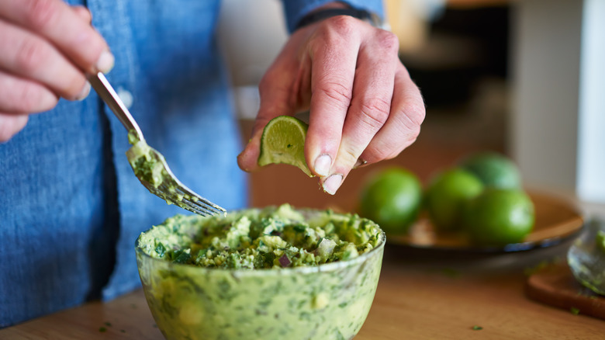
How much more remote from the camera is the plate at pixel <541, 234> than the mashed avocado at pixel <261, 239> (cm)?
approximately 19.5 cm
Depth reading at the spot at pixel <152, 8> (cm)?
approximately 60.6 cm
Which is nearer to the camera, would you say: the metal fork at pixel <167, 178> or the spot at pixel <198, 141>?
the metal fork at pixel <167, 178>
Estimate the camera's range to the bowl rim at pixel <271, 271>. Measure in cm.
approximately 38.1 cm
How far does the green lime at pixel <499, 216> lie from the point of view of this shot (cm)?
approximately 60.3 cm
